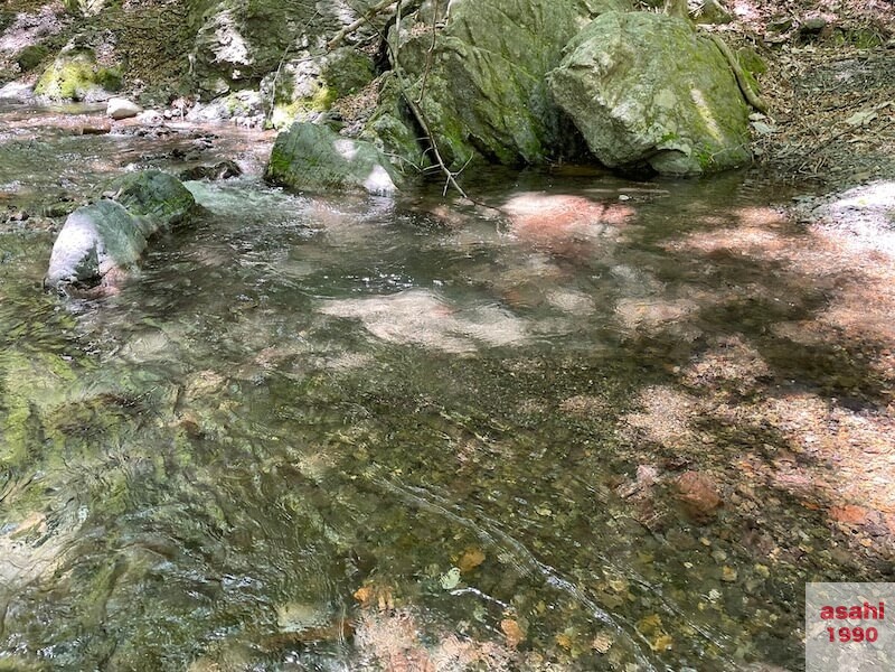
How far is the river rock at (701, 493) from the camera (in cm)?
242.2
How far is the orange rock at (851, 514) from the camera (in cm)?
229.7
